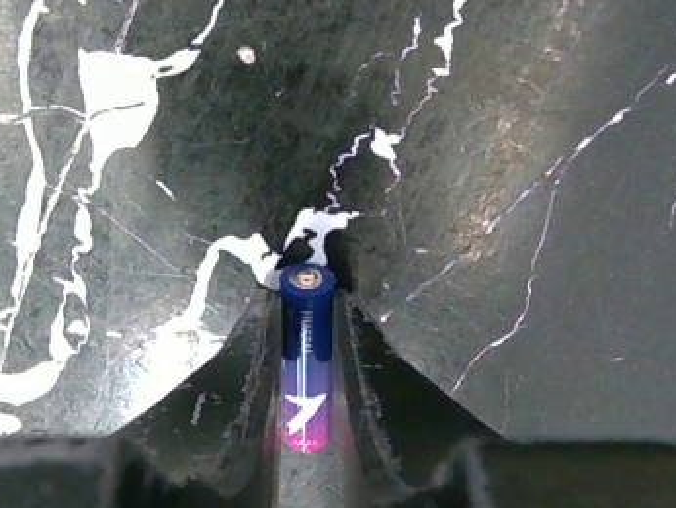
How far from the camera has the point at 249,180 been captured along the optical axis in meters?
0.135

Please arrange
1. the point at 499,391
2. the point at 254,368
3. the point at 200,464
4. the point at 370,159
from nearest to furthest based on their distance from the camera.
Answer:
the point at 200,464 → the point at 254,368 → the point at 370,159 → the point at 499,391

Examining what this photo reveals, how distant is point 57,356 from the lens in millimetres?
157

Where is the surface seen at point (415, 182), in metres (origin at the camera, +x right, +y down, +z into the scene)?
(0.014, -0.013, 0.137)

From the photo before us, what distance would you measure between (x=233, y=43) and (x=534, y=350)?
89mm

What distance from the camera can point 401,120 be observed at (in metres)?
0.130

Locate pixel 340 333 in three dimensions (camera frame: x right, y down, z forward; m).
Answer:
(0.000, 0.013, 0.127)

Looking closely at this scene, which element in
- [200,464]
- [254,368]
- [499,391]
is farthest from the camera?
[499,391]

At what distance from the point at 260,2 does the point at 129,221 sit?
0.048 metres

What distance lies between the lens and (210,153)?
0.132 meters

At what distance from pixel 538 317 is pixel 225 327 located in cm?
6.3

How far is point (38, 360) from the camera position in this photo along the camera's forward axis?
0.158 metres

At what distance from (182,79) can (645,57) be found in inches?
3.01

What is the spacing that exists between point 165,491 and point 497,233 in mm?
111

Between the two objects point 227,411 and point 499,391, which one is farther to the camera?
point 499,391

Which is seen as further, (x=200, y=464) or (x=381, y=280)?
(x=381, y=280)

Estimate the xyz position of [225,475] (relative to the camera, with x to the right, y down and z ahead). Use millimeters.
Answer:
(-10, 19, 67)

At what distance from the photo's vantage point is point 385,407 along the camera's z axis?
0.090 m

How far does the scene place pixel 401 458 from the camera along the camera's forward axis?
0.237ft

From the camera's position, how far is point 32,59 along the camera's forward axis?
0.395 ft

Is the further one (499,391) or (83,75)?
(499,391)

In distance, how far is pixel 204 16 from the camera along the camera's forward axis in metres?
0.118

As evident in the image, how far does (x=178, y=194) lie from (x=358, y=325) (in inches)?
1.61
